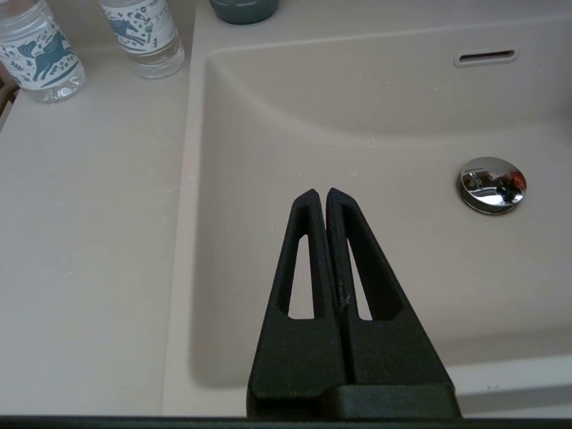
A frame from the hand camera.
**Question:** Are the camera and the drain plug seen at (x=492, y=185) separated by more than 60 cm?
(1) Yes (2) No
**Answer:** 2

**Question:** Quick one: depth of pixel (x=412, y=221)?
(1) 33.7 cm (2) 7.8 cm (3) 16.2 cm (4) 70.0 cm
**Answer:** 1

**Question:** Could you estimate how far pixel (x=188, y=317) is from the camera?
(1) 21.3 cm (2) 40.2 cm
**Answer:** 1

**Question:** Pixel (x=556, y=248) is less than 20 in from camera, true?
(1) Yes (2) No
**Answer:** 1

